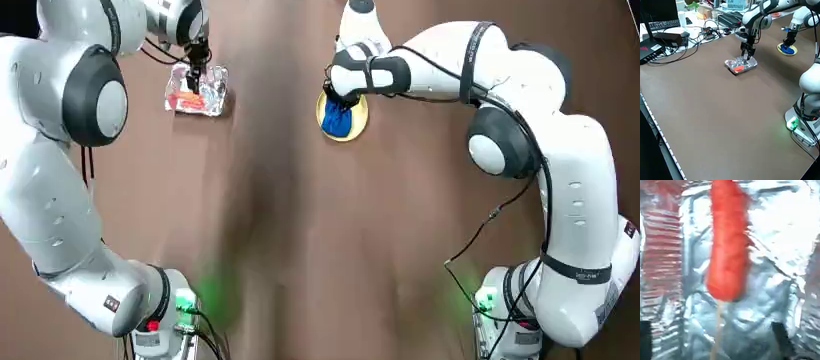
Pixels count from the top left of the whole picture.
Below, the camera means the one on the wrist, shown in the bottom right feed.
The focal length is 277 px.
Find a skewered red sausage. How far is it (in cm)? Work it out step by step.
Pixel: (729, 239)
Edges: (712, 236), (747, 237)
Apparent span = √((747 − 712)² + (237 − 236)²) = 35 px
Actual span ≈ 2.8 cm
Distance from the camera = focal length × actual span / apparent span = 277 × 2.8 / 35 = 22.2 cm
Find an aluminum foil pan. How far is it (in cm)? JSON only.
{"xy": [663, 260], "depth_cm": 22.1}
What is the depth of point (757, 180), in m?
0.22
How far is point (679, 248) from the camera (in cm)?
23.0
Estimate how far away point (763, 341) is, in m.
0.21
